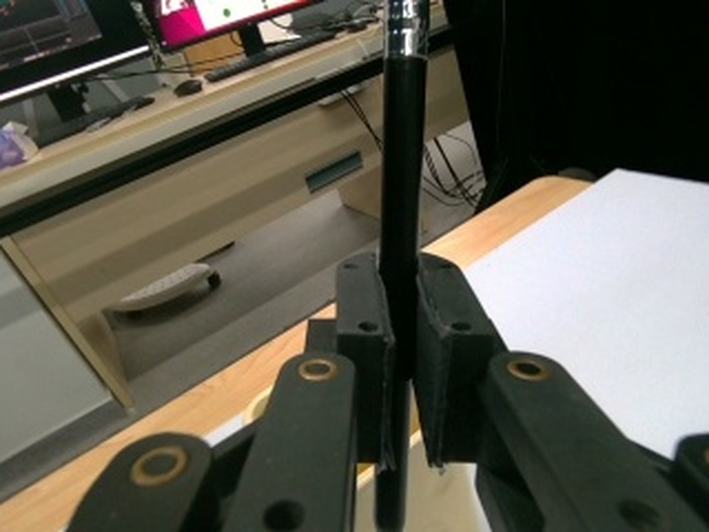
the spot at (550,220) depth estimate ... 0.51 m
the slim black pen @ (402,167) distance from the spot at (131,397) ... 1.62 m
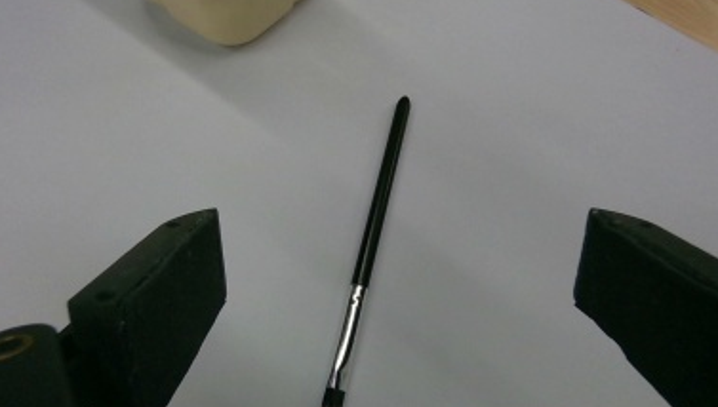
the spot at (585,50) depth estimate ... 0.25 m
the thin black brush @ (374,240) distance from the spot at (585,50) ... 0.18 m
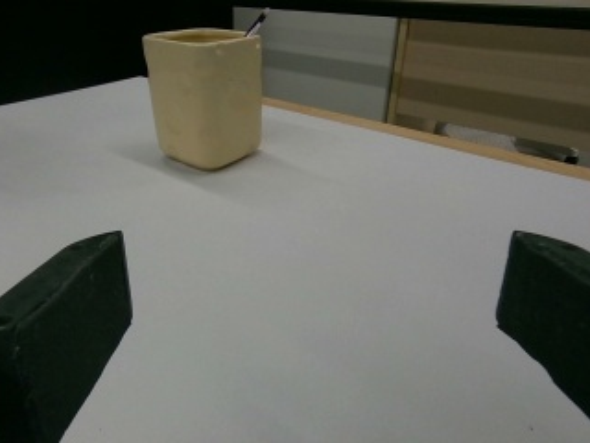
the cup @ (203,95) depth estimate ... 0.32 m
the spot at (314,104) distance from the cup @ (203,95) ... 1.46 m
